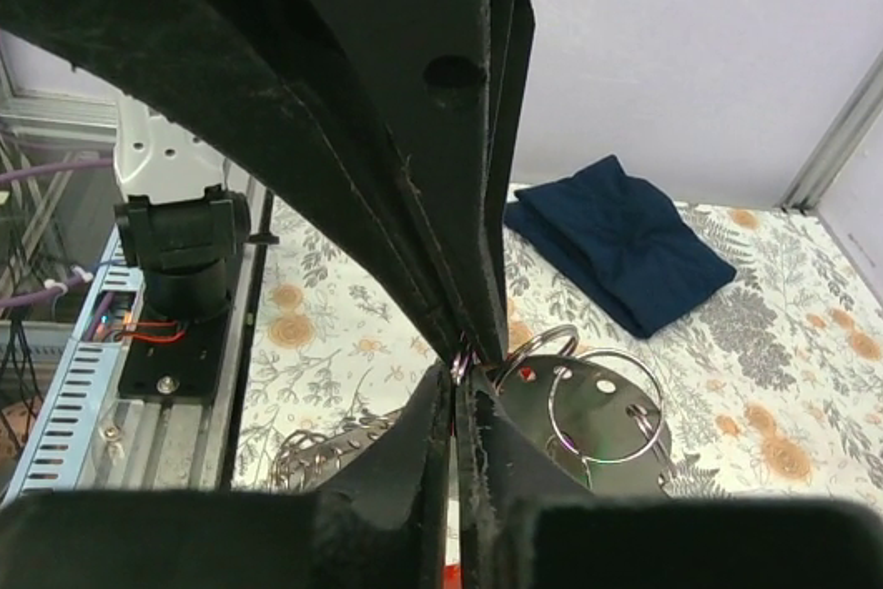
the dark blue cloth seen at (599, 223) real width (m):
0.212
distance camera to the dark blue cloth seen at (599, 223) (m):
0.707
